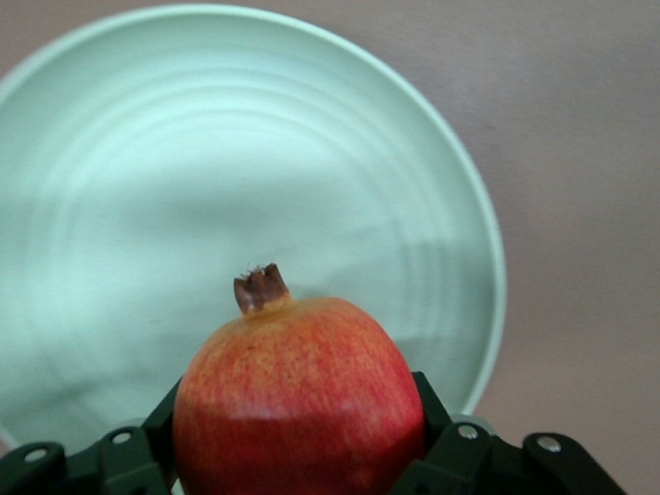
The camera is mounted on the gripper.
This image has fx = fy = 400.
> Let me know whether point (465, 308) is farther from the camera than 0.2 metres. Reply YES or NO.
NO
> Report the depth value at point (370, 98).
0.151 metres
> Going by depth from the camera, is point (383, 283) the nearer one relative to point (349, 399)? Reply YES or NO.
NO
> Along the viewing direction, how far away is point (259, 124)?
0.165 metres
